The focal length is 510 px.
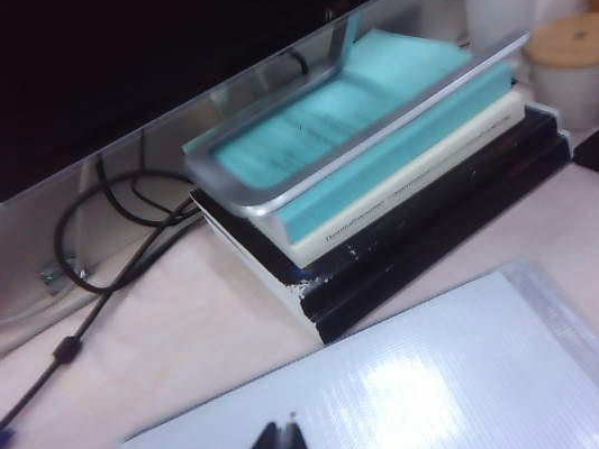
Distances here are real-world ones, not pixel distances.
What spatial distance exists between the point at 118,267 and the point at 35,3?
0.306 metres

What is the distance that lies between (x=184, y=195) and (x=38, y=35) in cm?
27.8

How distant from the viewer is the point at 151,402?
40.0 cm

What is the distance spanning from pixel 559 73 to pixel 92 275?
49.7 cm

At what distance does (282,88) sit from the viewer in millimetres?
525

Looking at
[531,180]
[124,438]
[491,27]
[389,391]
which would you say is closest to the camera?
[389,391]

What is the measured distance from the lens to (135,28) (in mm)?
320

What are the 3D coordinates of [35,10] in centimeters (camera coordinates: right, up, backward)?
(-14.2, 11.5, -28.9)

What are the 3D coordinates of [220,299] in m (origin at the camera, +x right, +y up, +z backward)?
(-0.071, -0.068, -0.465)

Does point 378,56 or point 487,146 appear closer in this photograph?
point 487,146

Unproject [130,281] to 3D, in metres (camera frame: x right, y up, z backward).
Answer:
(-0.168, -0.057, -0.523)

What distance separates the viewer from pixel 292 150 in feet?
1.418

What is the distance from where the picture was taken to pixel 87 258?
1.806ft

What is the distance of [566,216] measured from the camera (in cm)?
41.7

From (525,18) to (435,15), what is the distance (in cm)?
16.9

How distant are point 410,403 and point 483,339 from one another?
70 mm

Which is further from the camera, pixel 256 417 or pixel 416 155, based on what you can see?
pixel 416 155

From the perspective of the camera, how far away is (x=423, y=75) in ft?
1.520

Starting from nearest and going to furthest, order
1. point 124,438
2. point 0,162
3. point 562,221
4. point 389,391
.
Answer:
point 0,162 → point 389,391 → point 124,438 → point 562,221

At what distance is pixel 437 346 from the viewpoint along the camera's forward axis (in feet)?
1.177

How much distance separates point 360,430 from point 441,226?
17.7cm

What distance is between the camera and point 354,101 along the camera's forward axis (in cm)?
46.5

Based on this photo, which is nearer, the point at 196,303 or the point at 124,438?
the point at 124,438
